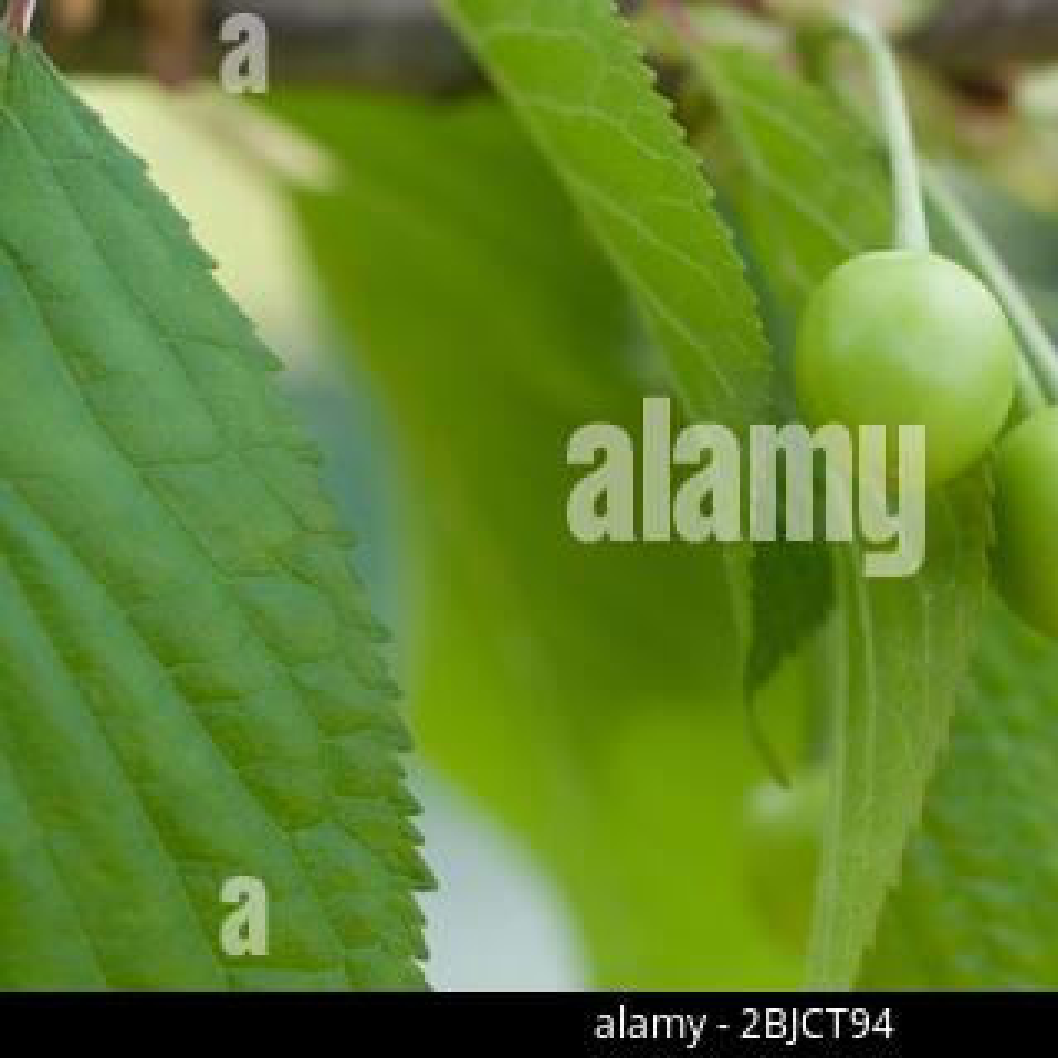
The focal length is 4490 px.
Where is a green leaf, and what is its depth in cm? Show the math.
Location: (880, 615)
Edge pixels: (800, 84), (854, 980)
Size in the image = sqrt((854 - 800)^2 + (980 - 84)^2) = 898 px
Real size: about 4.1 cm
Depth = focal length * real size / size in the image = 4490 * 4.1 / 898 = 20.5 cm
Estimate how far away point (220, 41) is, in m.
0.26
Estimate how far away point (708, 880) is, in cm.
31.3
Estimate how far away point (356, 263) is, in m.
0.33
